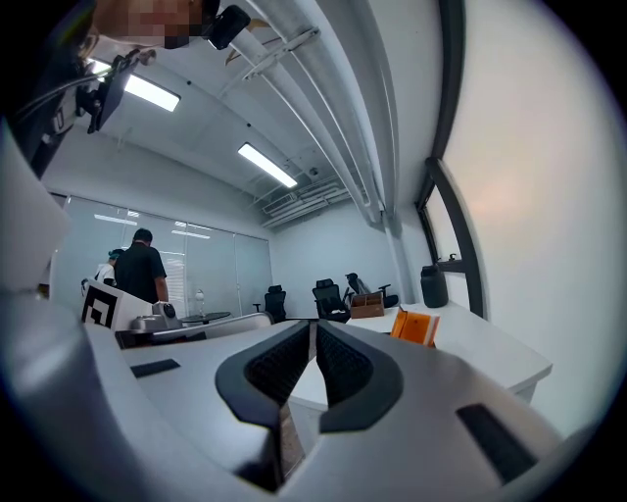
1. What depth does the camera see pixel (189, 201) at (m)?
~2.40 metres
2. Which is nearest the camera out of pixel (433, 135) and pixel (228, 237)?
pixel (433, 135)
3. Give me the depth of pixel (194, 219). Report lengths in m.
~2.46 metres
